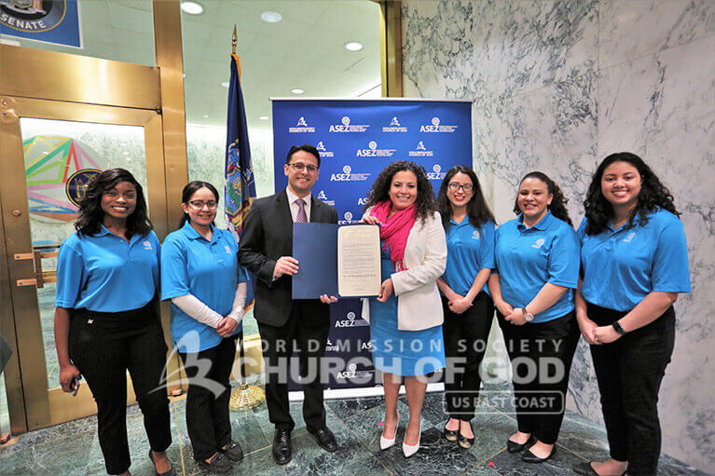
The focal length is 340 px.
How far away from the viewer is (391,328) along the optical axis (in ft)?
6.62

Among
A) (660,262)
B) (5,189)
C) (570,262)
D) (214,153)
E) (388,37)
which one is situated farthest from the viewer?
(214,153)

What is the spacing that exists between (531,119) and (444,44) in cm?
125

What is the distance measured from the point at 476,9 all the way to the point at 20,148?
369 cm

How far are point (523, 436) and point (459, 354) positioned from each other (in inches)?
25.6

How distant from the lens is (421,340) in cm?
198

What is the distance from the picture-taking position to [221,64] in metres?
4.27

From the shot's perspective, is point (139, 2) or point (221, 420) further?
point (139, 2)

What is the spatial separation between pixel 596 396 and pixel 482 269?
1351 millimetres

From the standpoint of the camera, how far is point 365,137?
9.11 feet

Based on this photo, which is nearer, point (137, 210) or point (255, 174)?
point (137, 210)

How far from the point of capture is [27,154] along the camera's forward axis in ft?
7.76

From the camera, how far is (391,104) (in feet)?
9.25

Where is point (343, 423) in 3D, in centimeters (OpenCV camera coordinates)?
(-10, 135, 247)

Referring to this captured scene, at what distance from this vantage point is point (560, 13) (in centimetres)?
241

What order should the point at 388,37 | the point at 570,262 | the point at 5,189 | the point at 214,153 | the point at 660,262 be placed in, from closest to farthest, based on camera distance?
the point at 660,262
the point at 570,262
the point at 5,189
the point at 388,37
the point at 214,153

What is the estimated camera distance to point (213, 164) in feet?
20.9

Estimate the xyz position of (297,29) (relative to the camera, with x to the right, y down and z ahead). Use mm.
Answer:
(-682, -2387, 3873)

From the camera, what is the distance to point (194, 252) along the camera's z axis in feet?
6.03

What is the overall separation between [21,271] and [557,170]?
3.91m

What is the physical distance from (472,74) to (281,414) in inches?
125

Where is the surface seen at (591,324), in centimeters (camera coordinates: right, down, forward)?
(123, 45, 177)
